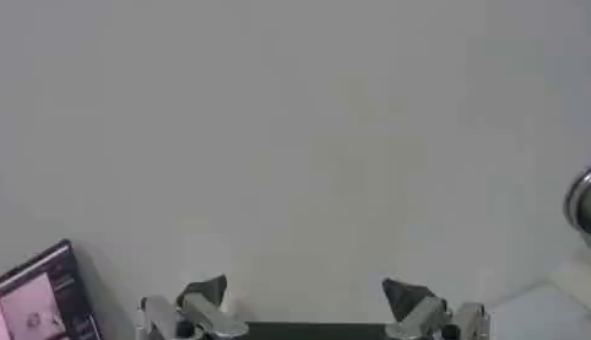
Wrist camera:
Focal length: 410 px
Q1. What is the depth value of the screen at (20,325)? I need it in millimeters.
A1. approximately 793 mm

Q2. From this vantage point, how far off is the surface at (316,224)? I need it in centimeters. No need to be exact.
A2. approximately 69 cm

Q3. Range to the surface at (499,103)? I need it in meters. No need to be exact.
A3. approximately 0.61 m

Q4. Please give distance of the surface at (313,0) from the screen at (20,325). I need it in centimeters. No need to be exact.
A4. approximately 84 cm

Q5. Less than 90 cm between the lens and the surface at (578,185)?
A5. yes

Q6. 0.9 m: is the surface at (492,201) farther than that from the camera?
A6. no

